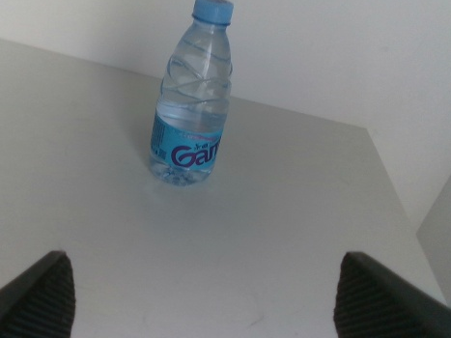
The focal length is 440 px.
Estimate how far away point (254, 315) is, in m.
0.303
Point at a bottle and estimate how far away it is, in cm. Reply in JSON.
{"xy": [195, 97], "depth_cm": 37.4}
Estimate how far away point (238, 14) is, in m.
0.577
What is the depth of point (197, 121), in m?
0.380
